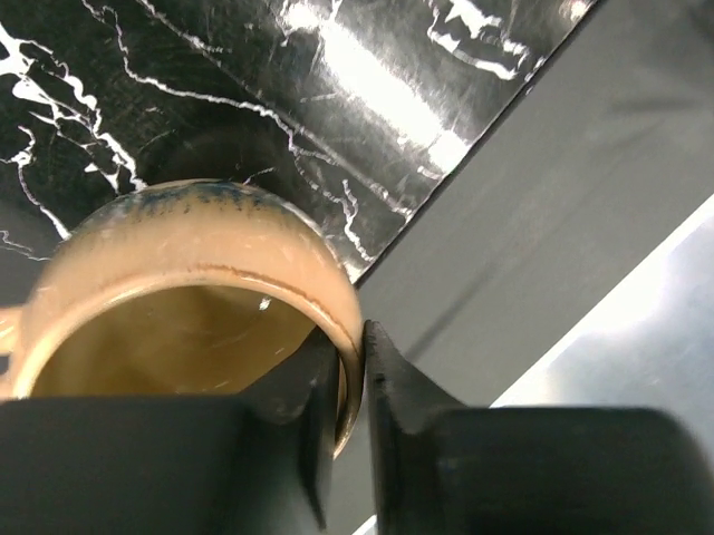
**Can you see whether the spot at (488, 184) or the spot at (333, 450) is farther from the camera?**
The spot at (488, 184).

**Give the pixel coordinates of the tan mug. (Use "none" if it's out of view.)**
(190, 279)

